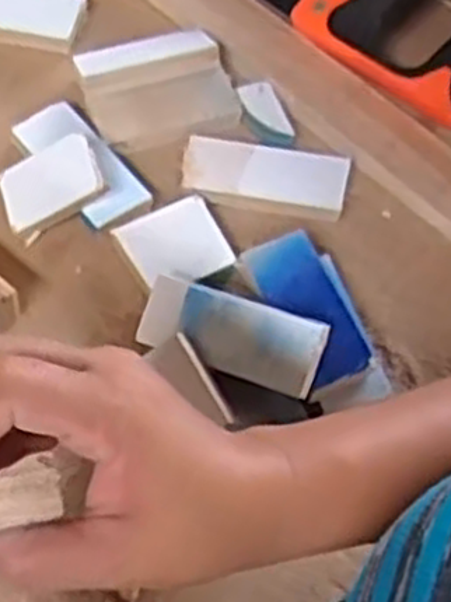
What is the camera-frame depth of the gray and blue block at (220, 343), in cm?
50.1
